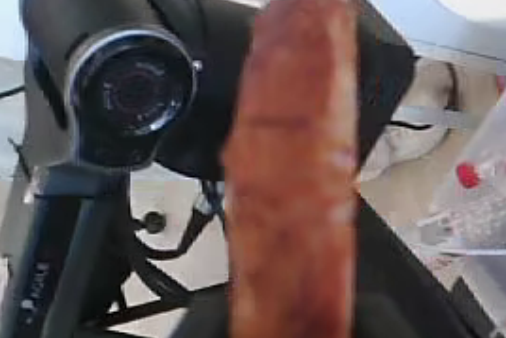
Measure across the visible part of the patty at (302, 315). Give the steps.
Physical size ≈ 1.3 cm
Edge pixels: (229, 315), (354, 315)
Apparent size = 354 − 229 = 125 px
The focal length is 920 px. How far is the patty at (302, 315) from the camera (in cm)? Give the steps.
Depth = focal length × physical size ÷ apparent size = 920 × 1.3 ÷ 125 = 9.6 cm
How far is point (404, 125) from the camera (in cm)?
143.7
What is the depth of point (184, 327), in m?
0.11
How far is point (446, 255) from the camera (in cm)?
121.7
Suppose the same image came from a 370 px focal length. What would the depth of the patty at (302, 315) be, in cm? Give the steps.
Depth = focal length × physical size ÷ apparent size = 370 × 1.3 ÷ 125 = 3.8 cm
